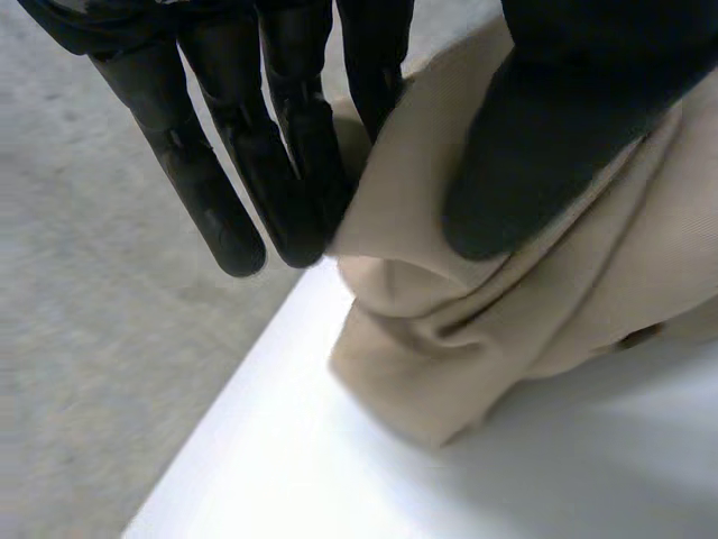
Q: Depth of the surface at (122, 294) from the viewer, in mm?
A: 541 mm
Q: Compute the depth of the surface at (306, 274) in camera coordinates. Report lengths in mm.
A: 646 mm
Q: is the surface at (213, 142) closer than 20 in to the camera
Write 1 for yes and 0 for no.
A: 0
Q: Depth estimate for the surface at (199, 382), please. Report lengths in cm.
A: 57.7 cm
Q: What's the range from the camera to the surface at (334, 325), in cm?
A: 45.8 cm
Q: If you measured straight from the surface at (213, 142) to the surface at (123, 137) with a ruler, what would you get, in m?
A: 0.112 m
